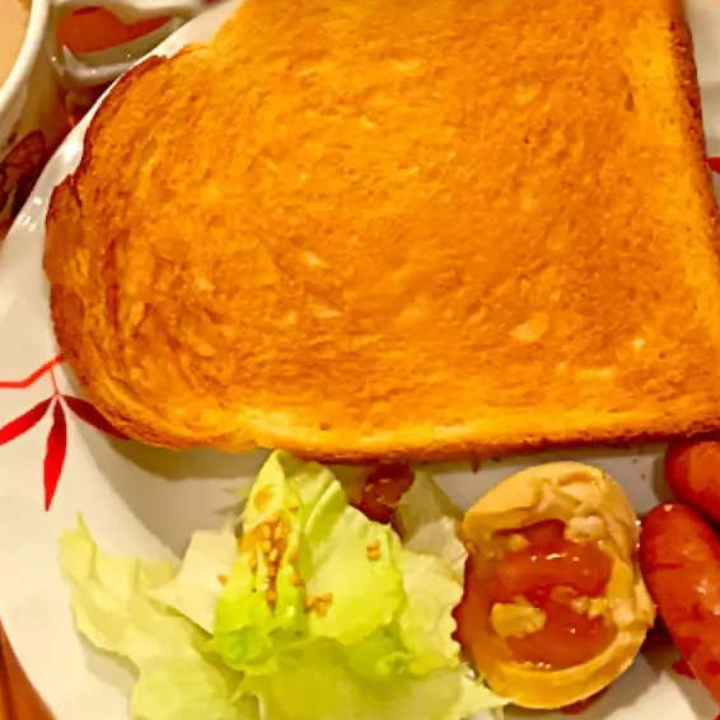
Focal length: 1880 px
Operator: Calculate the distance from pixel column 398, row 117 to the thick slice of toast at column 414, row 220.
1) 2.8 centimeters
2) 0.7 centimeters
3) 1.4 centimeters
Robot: 1
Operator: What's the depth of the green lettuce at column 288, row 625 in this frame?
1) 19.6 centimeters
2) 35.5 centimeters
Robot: 2
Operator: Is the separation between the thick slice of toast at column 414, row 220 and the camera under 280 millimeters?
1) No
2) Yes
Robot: 1
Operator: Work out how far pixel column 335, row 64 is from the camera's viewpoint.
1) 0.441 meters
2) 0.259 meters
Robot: 1
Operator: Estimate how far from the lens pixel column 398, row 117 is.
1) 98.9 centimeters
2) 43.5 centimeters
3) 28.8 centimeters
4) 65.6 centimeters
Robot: 2
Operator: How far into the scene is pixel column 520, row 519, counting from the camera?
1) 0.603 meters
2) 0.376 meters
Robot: 2
